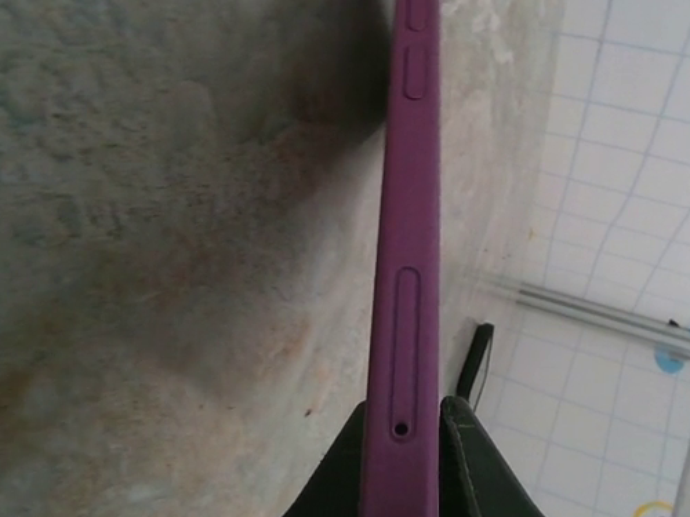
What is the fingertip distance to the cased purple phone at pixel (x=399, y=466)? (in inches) 1.3 inches
